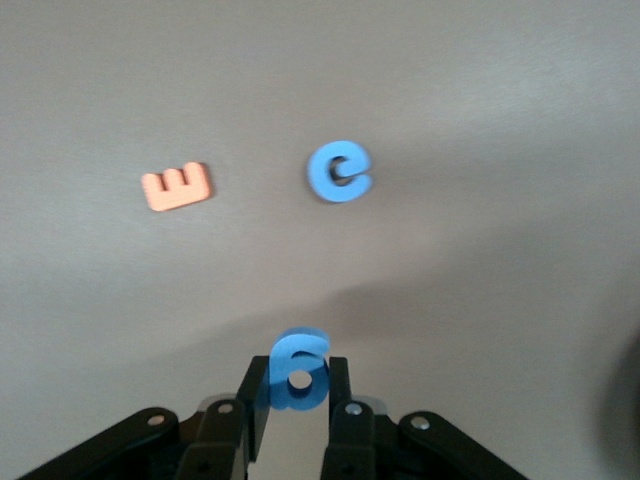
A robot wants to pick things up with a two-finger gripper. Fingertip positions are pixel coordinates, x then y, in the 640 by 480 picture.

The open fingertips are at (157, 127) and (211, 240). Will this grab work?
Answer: Yes

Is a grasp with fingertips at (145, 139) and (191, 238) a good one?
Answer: Yes

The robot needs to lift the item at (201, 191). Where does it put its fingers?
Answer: [[167, 147], [191, 225]]

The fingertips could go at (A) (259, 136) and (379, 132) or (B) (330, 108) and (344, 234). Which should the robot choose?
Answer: B

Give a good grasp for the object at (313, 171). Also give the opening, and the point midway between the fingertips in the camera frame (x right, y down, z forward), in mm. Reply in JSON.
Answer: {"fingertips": [[313, 129], [362, 216]], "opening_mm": 54, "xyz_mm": [8, -38, 210]}

